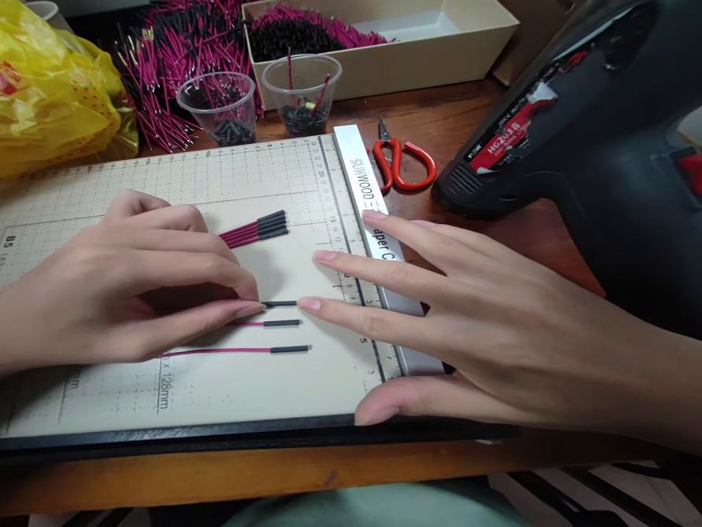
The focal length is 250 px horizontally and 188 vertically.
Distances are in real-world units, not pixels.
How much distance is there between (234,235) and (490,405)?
0.539ft

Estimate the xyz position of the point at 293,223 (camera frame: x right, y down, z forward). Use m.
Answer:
(-0.039, -0.035, 0.159)

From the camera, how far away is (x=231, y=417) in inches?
4.52

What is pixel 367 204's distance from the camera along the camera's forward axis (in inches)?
6.33

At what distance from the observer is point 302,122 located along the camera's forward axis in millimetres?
223

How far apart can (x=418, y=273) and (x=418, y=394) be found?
63mm

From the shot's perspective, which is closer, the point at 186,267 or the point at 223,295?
the point at 186,267

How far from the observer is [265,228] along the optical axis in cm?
15.2

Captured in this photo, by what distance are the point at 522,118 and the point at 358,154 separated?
0.085 meters

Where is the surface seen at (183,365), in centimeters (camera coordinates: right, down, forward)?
(-9.2, 7.5, 11.9)

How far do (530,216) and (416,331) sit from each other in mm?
185

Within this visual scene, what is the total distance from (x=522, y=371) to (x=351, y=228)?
0.116 m

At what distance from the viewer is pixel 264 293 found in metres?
0.140

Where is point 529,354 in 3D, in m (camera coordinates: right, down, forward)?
(0.058, 0.041, 0.099)

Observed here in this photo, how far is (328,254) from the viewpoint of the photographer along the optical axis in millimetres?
143

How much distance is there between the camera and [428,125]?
265 mm

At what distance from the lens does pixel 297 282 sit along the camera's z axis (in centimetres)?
14.5

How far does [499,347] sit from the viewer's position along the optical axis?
9.8cm

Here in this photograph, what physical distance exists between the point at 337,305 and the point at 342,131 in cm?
16.6
